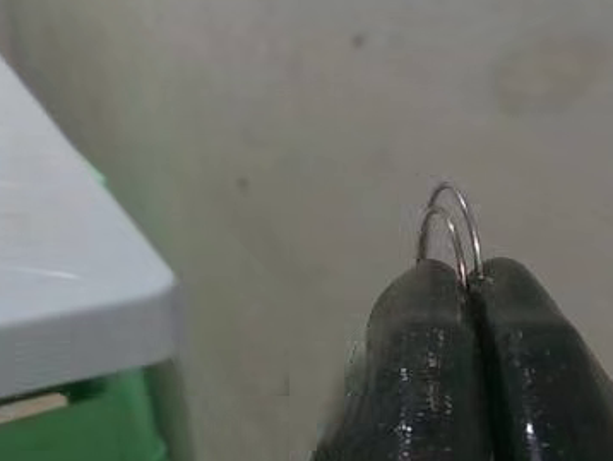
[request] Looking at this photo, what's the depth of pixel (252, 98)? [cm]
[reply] 68.4 cm
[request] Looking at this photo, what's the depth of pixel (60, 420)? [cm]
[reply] 93.6 cm
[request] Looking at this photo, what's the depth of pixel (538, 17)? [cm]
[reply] 35.9 cm
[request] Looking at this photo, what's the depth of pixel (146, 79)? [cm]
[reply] 92.8 cm
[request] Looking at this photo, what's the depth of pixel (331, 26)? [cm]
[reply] 54.1 cm
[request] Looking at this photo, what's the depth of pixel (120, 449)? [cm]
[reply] 98.6 cm
